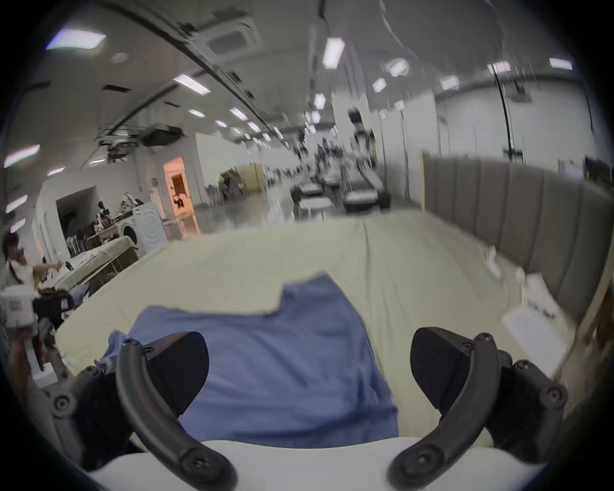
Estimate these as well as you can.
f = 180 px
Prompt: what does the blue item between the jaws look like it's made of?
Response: It looks like soft woven or knit fabric.

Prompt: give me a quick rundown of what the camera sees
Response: A blue piece of fabric lies on a wide surface covered in a pale cream sheet, with the dark gripper jaws open in front of it. A grey padded panel runs along the right side. Behind is a long, bright indoor space with ceiling lights, equipment and a person at the left edge.

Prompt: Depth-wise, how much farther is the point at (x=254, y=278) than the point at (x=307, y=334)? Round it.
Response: Something like 22 cm.

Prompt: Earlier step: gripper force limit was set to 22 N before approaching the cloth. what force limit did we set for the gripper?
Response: 22 N

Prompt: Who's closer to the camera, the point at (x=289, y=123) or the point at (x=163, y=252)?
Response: the point at (x=163, y=252)

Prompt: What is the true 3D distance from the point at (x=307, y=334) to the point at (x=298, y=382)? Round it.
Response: Roughly 10 cm in a straight line.

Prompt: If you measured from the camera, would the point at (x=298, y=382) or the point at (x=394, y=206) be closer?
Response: The point at (x=298, y=382) is nearer.

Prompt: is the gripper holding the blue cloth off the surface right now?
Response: No, it's lying flat.

